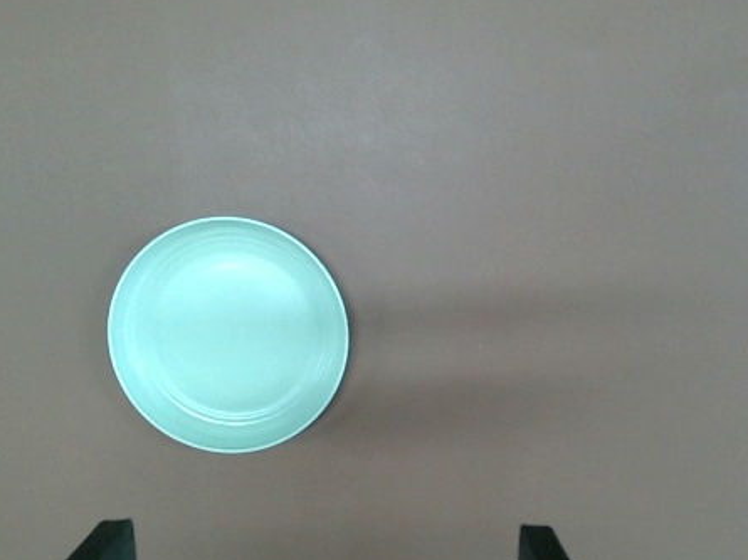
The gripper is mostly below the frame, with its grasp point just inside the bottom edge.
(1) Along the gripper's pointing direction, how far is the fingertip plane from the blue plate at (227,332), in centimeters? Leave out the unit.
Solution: 39.4
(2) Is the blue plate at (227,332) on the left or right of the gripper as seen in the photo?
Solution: left
